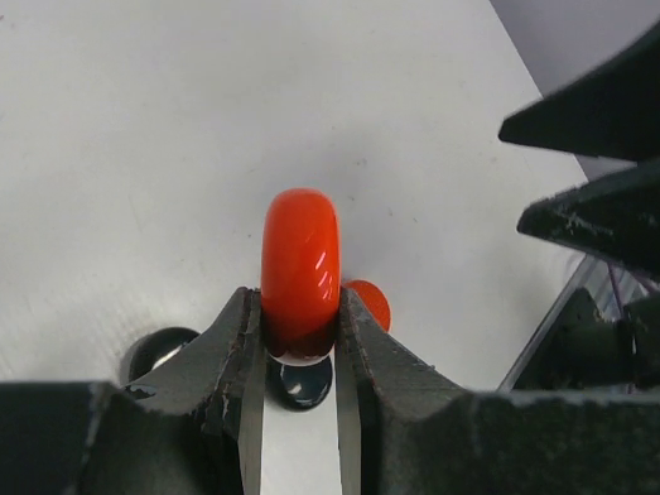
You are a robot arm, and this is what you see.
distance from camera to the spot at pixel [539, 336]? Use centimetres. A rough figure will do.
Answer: ~52 cm
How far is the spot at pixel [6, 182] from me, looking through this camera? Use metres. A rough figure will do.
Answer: ~0.25 m
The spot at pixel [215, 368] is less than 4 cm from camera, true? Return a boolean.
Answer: false
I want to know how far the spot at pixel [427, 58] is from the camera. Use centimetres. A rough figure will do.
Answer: ~54 cm
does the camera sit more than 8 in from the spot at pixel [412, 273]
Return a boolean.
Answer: true
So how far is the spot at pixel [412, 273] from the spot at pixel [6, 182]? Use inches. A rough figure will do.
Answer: ~12 in
